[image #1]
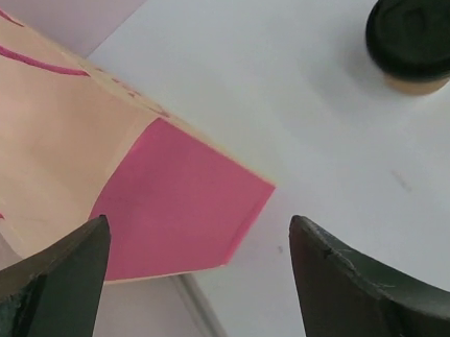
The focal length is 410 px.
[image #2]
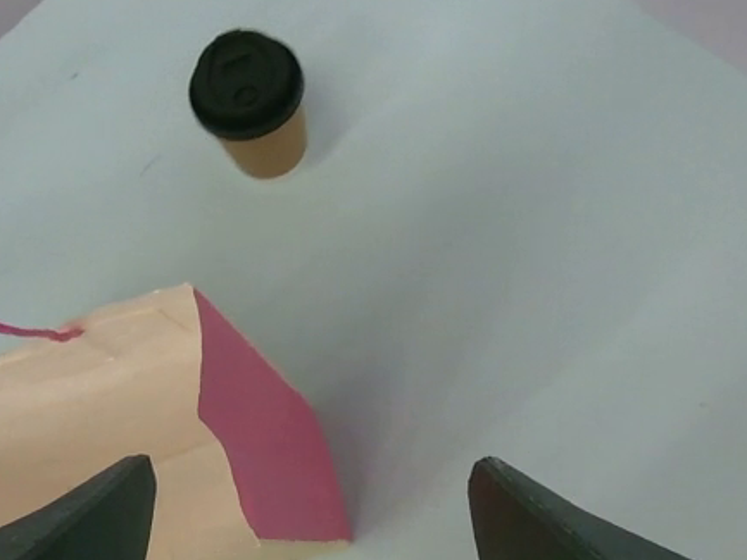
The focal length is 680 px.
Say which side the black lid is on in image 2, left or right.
left
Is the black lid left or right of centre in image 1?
right
